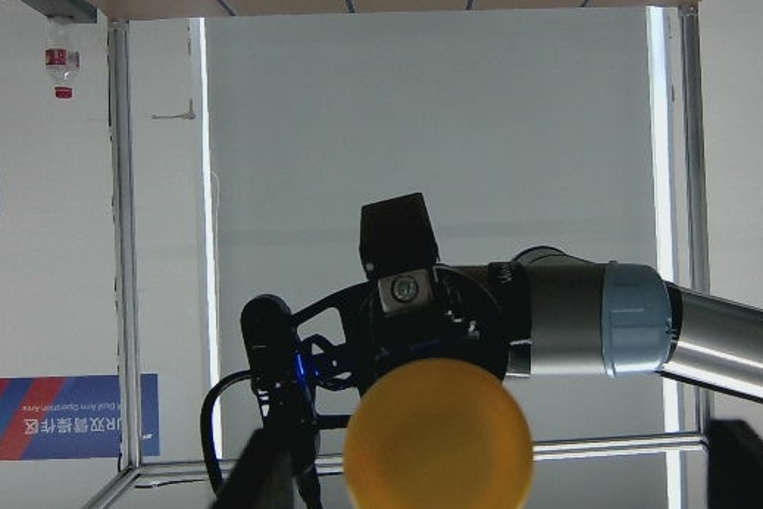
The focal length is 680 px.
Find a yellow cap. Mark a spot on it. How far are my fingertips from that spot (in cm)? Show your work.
Where the fingertips would meet: at (495, 439), depth ≈ 16.0 cm
Yellow cap: at (437, 443), depth ≈ 15.6 cm
Ahead = object depth − fingertip depth = 15.6 − 16.0 = -0.4 cm
Right of the fingertips ≈ -1.4 cm
Down from the fingertips ≈ 0.0 cm
Straight-line distance = √(ahead² + right² + down²) = √((-0.4)² + (-1.4)² + 0.0²) = 1.5 cm
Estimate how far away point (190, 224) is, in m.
2.475
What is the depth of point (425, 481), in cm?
15.3
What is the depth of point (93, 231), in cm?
242.3
